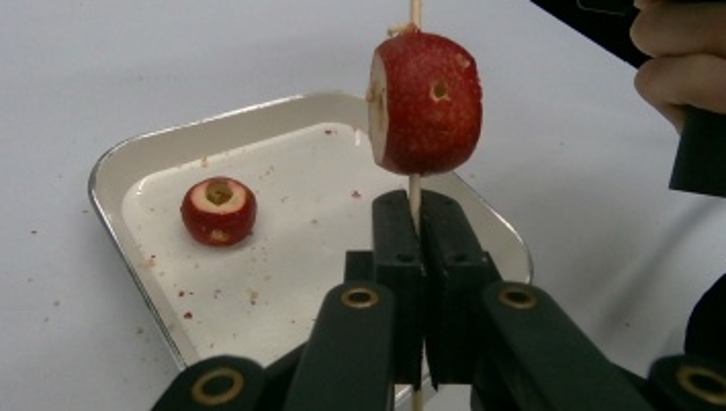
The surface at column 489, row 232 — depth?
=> 21.5 cm.
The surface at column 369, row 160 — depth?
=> 24.2 cm.
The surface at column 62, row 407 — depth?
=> 13.5 cm.
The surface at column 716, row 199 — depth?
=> 30.9 cm.
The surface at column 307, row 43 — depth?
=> 31.6 cm.
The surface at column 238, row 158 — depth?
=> 22.0 cm.
